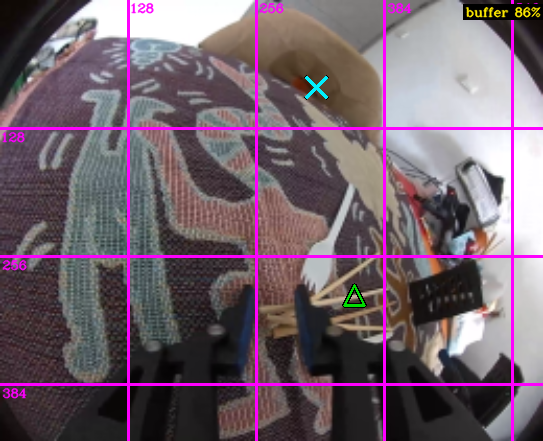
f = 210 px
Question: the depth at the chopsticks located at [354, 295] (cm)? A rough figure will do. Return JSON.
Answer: {"estimate_cm": 18}

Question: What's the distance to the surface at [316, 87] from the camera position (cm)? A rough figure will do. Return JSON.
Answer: {"estimate_cm": 47}

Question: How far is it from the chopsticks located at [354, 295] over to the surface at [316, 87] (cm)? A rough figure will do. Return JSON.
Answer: {"estimate_cm": 56}

